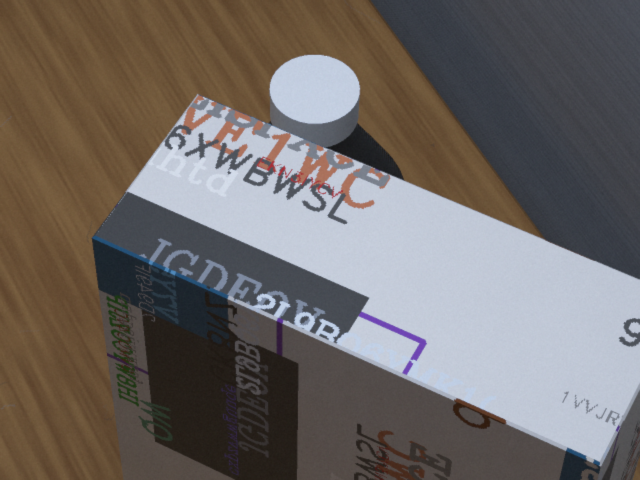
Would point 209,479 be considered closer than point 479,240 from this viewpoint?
No

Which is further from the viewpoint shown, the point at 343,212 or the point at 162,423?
the point at 162,423

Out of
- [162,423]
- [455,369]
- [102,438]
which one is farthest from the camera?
[102,438]

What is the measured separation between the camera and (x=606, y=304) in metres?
0.582

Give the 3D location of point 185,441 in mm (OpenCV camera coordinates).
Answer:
(-45, 68, 666)

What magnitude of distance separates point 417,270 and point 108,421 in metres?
0.256

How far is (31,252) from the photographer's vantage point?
85.7 centimetres

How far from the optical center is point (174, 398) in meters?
0.646

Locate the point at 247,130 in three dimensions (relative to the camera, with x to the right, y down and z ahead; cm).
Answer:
(-2.3, -3.4, 61.8)

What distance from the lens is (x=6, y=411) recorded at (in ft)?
2.657

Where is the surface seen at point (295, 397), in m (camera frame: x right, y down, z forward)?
(-0.007, 0.048, 0.606)

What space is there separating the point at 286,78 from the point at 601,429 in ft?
0.577

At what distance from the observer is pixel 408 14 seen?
99.4 cm

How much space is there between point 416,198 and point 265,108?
0.311 metres

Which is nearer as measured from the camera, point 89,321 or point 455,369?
point 455,369

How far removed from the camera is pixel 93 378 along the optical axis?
2.690 feet

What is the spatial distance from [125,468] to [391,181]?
0.546ft

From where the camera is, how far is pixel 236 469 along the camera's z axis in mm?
663

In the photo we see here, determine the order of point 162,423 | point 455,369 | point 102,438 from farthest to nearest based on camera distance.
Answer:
point 102,438 > point 162,423 > point 455,369

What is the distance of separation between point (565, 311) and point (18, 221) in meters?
0.352

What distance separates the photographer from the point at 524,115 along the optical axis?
0.913 meters

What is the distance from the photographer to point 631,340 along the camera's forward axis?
0.575 m

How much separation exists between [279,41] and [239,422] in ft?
1.084
